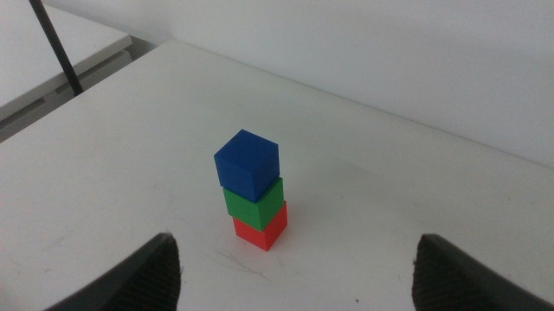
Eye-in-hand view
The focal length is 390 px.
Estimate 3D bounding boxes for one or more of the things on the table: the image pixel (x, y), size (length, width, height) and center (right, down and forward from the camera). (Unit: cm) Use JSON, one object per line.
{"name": "red cube", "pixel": [264, 239], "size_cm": [6.8, 3.7, 4.5], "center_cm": [-1.6, 9.9, 49.9]}

